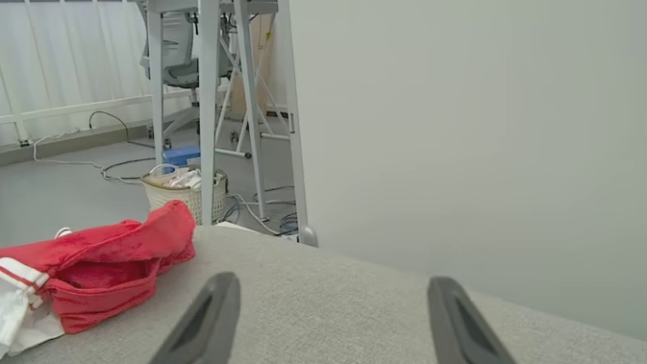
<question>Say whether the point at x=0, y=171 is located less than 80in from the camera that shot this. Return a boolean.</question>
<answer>False</answer>
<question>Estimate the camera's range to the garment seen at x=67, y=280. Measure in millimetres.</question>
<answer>374mm.</answer>
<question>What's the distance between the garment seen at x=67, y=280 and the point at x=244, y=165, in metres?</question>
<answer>2.057m.</answer>
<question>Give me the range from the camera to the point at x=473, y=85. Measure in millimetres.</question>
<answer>611mm.</answer>
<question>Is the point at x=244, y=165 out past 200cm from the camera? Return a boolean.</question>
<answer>True</answer>
